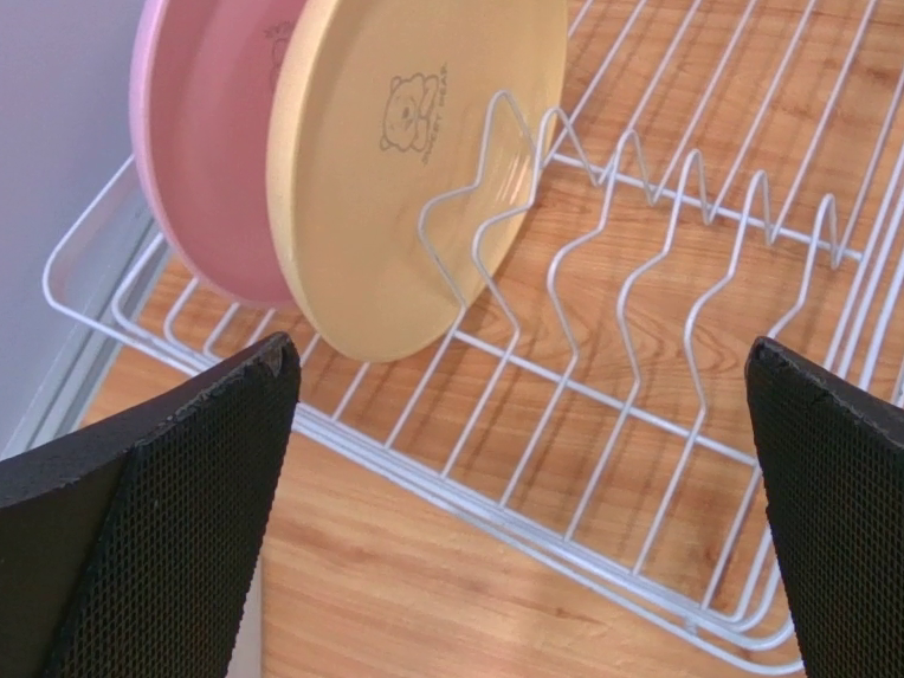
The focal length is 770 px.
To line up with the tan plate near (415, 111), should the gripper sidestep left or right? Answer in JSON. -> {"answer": "left"}
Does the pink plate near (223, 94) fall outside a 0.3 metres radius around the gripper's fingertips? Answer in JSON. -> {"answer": false}
